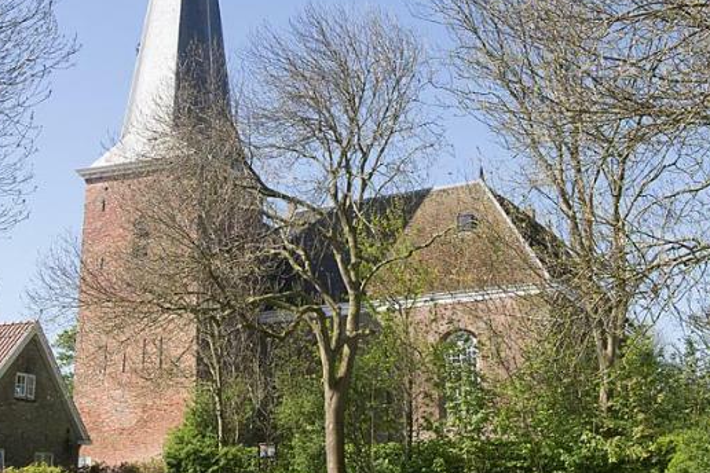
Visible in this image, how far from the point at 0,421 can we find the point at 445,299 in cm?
1121

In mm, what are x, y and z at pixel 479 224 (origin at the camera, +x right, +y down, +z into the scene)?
(3034, -317, 26665)

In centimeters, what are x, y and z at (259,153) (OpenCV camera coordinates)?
(-208, -182, 2350)

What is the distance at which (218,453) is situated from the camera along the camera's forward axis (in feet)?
87.2

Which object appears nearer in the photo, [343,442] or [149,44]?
[343,442]

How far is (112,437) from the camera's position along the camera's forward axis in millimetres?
33932

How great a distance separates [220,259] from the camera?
2258cm

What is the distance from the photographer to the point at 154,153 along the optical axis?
25865 millimetres

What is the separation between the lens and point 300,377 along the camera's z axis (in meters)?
25.8

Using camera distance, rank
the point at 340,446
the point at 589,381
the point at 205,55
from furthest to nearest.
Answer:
the point at 205,55 > the point at 340,446 > the point at 589,381

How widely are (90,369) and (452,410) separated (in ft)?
56.9

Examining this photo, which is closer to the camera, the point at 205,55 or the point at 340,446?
the point at 340,446

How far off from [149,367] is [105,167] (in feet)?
26.0

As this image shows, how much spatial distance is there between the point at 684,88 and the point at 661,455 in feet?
35.9

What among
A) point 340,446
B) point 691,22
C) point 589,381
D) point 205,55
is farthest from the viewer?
point 205,55

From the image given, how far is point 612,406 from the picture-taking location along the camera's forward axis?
719 inches

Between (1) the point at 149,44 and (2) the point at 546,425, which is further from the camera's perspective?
(1) the point at 149,44

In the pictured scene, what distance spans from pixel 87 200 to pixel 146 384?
7110 mm

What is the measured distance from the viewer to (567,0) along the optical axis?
361 inches

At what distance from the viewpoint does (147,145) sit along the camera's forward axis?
26500 millimetres

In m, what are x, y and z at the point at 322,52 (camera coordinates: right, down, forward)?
(-0.69, -3.91, 22.82)

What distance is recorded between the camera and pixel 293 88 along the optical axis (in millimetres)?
22939

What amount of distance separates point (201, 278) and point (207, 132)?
11.2 ft
